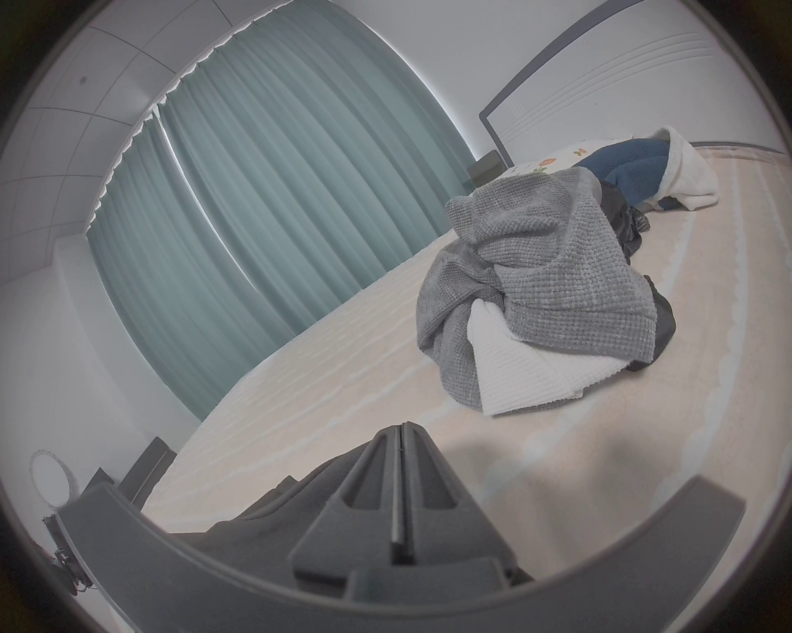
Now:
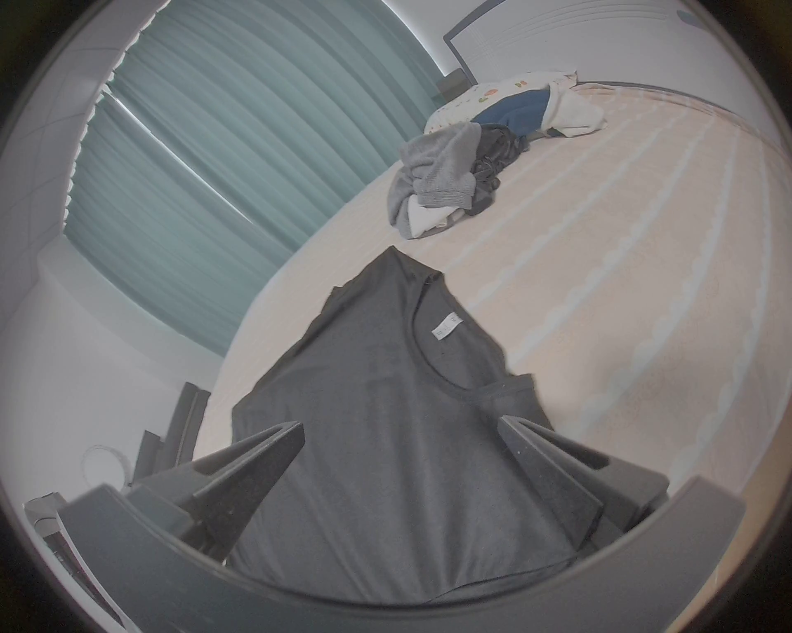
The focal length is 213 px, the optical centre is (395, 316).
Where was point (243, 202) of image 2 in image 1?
[254, 268]
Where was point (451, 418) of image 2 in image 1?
out of view
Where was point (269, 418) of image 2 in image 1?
out of view
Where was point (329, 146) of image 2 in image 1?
[353, 226]
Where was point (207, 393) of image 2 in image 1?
[175, 455]
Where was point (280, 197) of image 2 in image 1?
[293, 271]
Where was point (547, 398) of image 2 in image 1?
out of view
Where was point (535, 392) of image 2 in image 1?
out of view
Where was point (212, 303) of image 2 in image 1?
[203, 364]
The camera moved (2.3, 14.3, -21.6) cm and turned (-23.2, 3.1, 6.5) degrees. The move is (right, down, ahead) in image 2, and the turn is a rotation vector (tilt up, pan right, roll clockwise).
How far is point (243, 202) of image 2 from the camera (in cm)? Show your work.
Same point in image 1: (254, 268)
Lens distortion: too large to triangulate
Depth: about 121.7 cm
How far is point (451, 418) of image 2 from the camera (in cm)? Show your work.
Same point in image 1: out of view, so can't triangulate
Depth: about 16.8 cm
